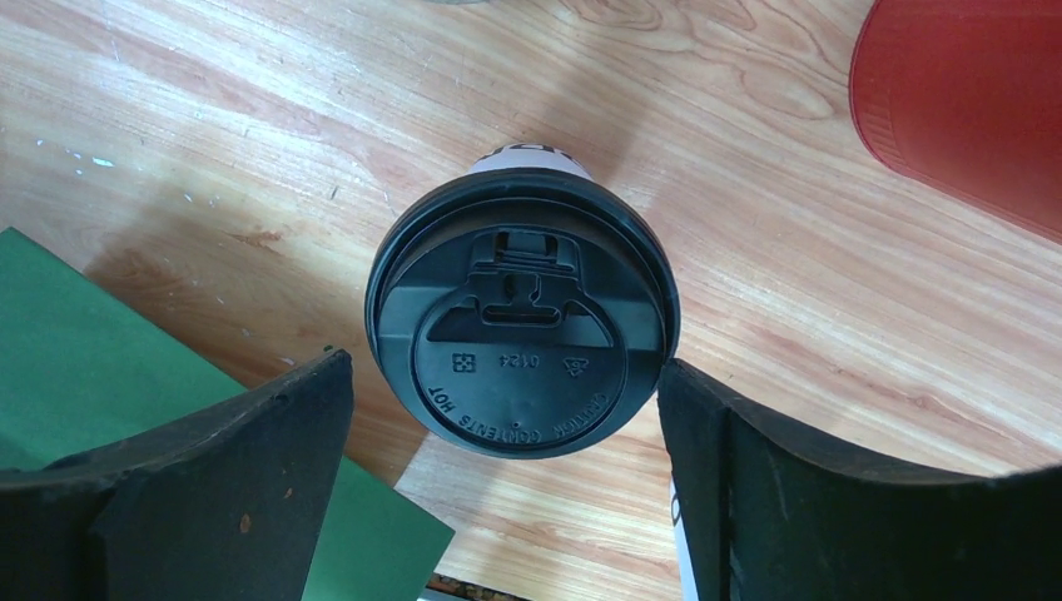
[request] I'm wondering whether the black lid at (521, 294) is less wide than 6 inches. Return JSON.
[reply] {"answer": true}
